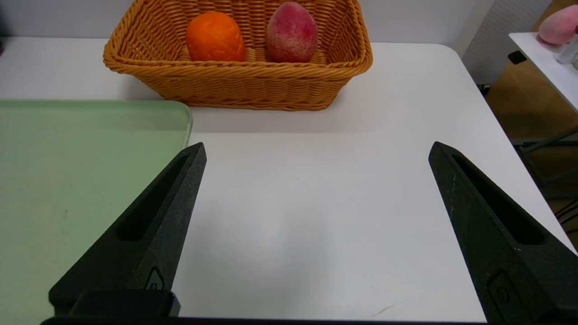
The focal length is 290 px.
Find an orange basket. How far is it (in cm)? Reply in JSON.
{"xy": [258, 84], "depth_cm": 33.7}
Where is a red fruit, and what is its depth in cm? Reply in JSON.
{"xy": [291, 27], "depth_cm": 37.8}
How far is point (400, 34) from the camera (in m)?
0.497
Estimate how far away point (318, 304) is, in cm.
25.0
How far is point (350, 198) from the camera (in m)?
0.318
